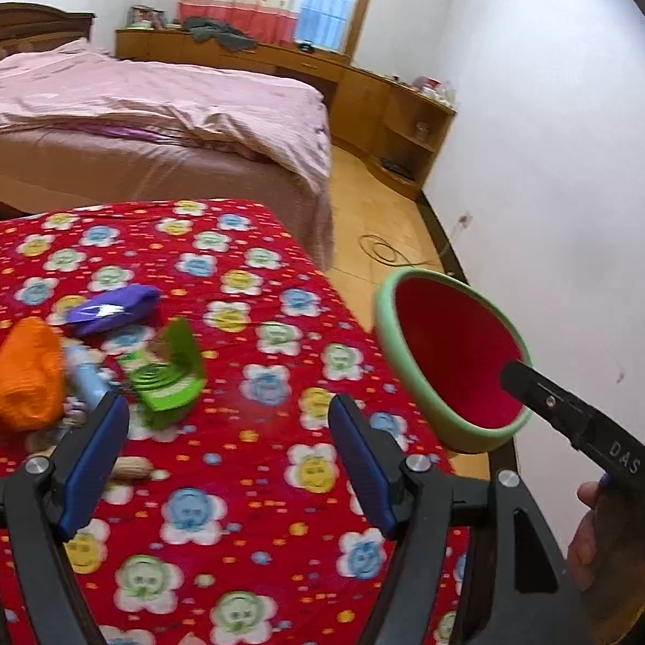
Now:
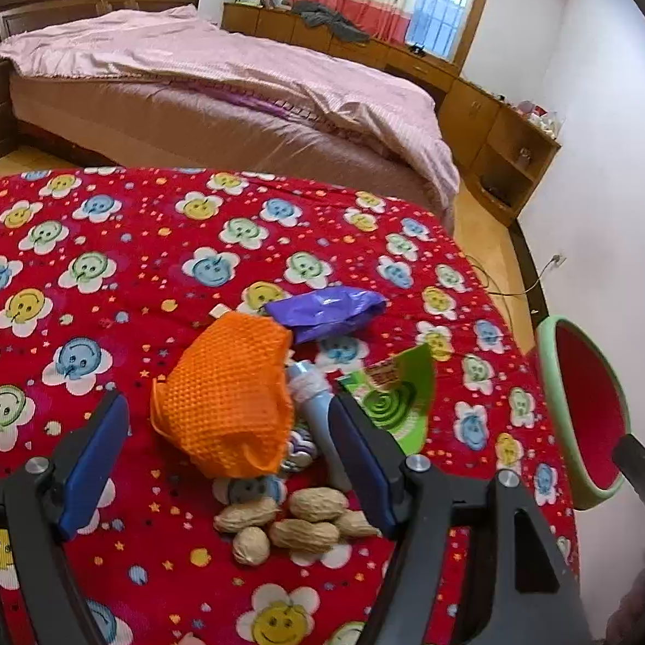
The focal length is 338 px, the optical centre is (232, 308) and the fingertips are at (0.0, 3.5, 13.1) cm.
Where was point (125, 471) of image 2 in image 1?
out of view
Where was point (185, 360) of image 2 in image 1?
out of view
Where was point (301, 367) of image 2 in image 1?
[77, 351]
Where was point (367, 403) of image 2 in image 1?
[137, 372]
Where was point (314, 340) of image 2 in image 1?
[100, 331]
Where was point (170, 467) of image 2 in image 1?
[0, 430]
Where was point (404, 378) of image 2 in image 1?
[175, 350]
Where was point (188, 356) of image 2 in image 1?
[0, 353]
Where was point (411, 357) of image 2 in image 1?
[173, 332]
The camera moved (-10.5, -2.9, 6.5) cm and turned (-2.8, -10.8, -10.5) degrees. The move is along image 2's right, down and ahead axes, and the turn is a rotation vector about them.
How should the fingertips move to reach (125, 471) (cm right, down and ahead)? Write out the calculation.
In image 1: out of view, so can't triangulate
Depth ≈ 14.2 cm
Right of the camera ≈ -5.1 cm
Down from the camera ≈ 7.8 cm
From the fingertips = (right, down, depth) − fingertips = (-5.1, 7.8, 14.2) − (0.0, 3.5, 13.1) = (-5.1, 4.3, 1.1) cm
Would closing now pinch that exact spot? no
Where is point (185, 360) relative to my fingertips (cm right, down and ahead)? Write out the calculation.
In image 1: out of view, so can't triangulate
Depth ≈ 15.8 cm
Right of the camera = (x − centre x) × depth / focal length = (185 − 232) × 15.8 / 338 = -2.2 cm
Down from the camera = (y − centre y) × depth / focal length = (360 − 308) × 15.8 / 338 = 2.4 cm
From the fingertips = (right, down, depth) − fingertips = (-2.2, 2.4, 15.8) − (0.0, 3.5, 13.1) = (-2.2, -1.1, 2.7) cm
Would closing now pinch that exact spot? no
